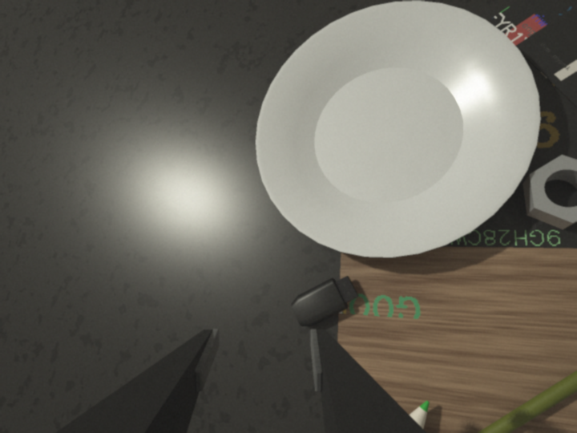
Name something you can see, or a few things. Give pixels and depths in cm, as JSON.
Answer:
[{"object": "plug", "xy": [324, 301], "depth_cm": 23.8}, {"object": "nut", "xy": [538, 198], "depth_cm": 20.5}, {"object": "pen", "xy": [534, 406], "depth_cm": 19.4}, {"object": "plate", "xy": [397, 129], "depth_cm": 25.3}, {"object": "card", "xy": [545, 38], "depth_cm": 23.8}]

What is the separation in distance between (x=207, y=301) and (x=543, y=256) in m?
0.210

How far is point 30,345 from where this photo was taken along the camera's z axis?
0.322 meters

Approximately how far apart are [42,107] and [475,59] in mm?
388

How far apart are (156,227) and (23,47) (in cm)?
28.6

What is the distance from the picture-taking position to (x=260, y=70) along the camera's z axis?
0.307 m

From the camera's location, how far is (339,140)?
0.266m

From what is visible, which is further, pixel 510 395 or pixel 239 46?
pixel 239 46

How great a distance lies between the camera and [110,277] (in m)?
0.310

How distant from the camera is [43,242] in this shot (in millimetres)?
344

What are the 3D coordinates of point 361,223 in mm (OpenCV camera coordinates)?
(45, 4, 239)

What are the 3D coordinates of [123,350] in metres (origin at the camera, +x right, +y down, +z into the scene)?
(-0.123, 0.099, 0.290)

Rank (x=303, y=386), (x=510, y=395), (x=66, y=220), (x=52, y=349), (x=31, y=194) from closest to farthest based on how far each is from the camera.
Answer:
1. (x=510, y=395)
2. (x=303, y=386)
3. (x=52, y=349)
4. (x=66, y=220)
5. (x=31, y=194)

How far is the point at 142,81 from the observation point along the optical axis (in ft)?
1.142

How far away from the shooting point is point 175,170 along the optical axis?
1.026 feet

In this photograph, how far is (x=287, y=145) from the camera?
269 millimetres

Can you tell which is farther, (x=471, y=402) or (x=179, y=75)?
(x=179, y=75)

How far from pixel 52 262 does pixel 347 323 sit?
0.258 m
